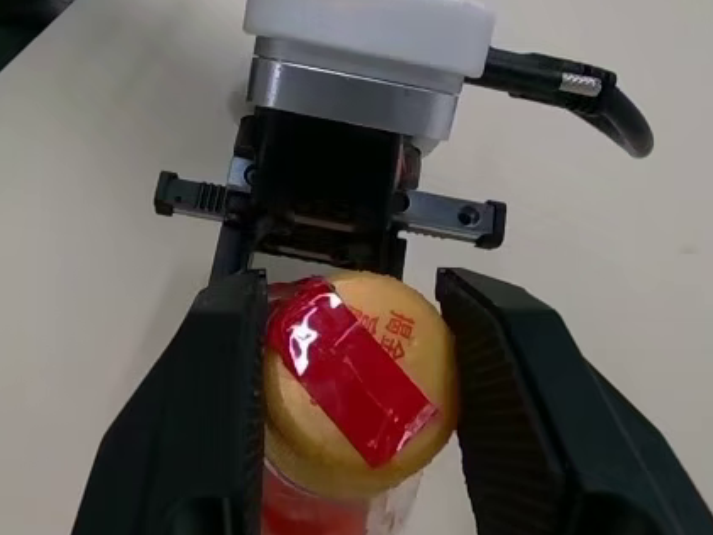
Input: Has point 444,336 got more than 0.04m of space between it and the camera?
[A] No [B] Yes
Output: B
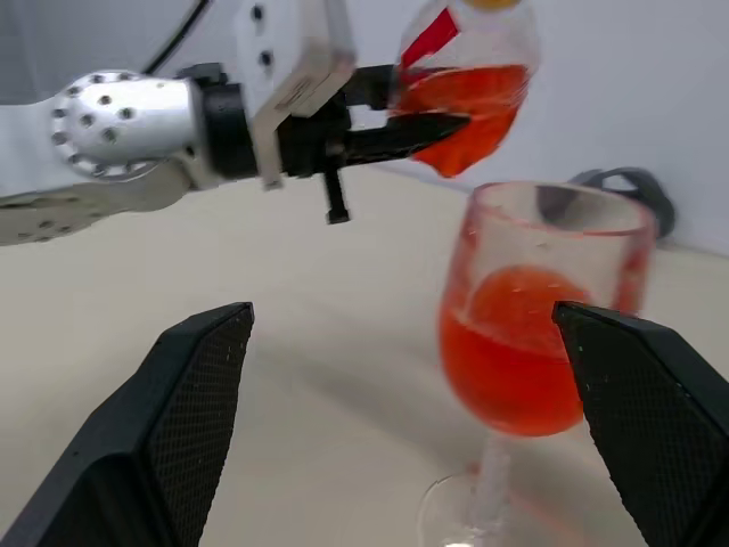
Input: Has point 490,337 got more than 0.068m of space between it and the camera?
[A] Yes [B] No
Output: A
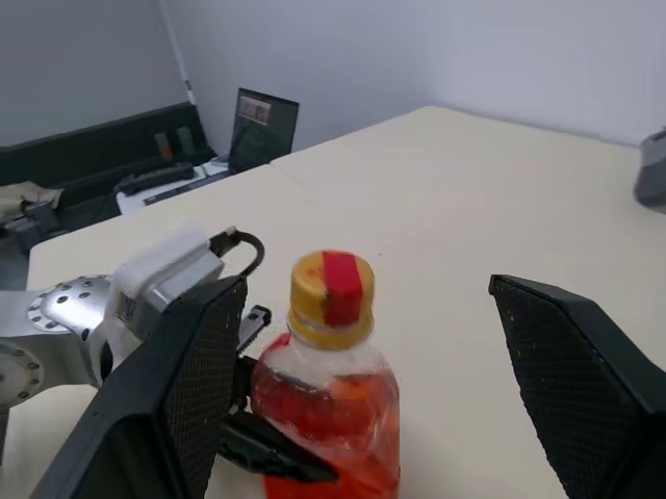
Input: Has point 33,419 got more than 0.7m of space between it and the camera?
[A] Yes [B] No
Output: B
